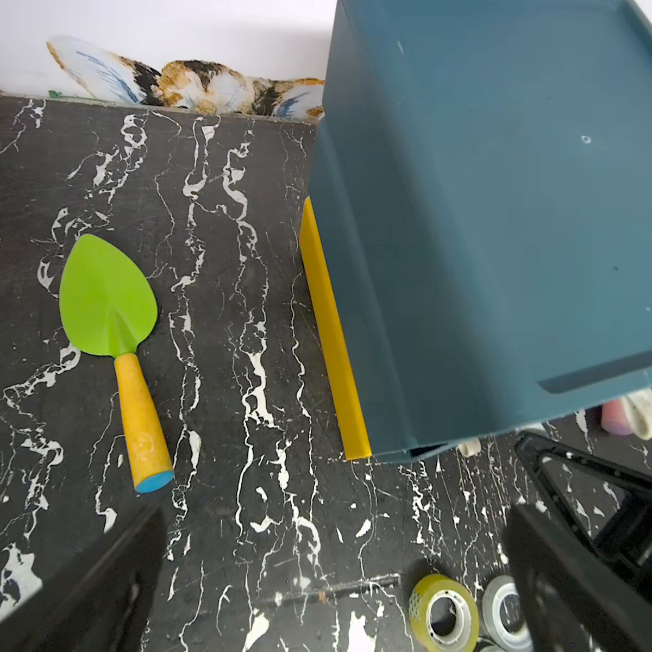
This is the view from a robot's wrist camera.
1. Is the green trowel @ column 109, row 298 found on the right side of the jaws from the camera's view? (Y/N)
N
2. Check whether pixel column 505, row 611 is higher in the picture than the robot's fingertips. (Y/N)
N
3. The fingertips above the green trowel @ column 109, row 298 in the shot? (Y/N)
N
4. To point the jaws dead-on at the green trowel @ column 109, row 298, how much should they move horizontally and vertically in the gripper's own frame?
19.5 centimetres left / 3.9 centimetres down
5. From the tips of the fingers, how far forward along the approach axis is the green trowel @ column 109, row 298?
22.4 centimetres
